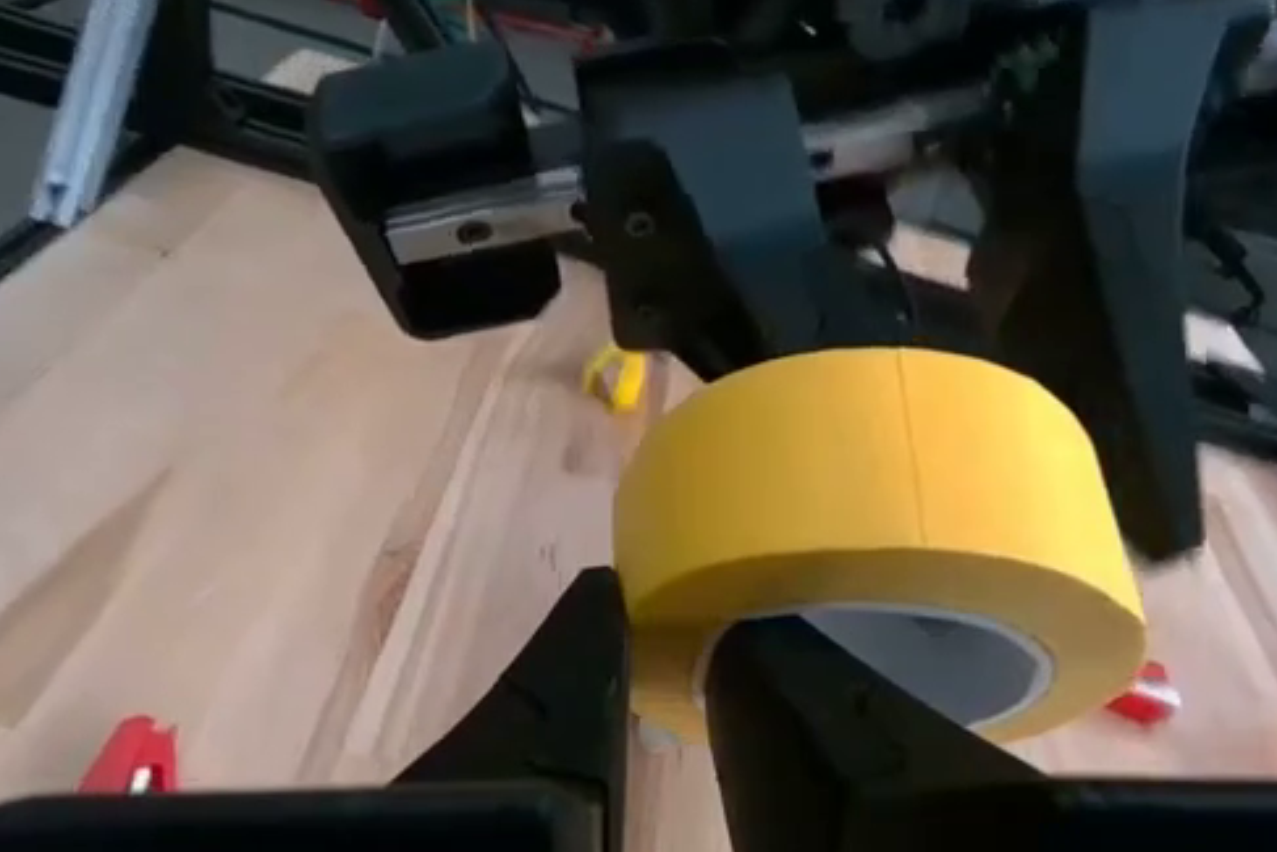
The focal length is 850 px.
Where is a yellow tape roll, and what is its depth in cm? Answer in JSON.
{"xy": [866, 491], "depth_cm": 8.1}
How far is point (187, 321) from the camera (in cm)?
40.5
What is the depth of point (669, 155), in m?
0.121
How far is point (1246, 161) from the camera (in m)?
0.165
